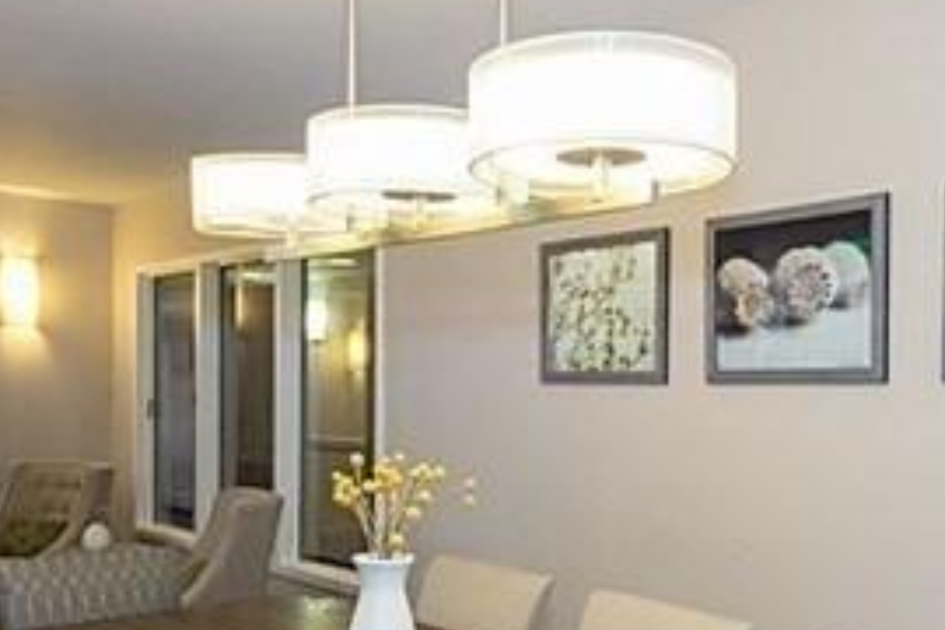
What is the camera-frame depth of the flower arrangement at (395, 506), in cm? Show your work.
Edge pixels: (331, 498), (476, 498)
Physical size across the view: about 25.5 cm
Apparent size = 476 - 331 = 145 px
Focal length: about 1110 px
Distance = focal length * physical size / apparent size = 1110 * 25.5 / 145 = 195.2 cm
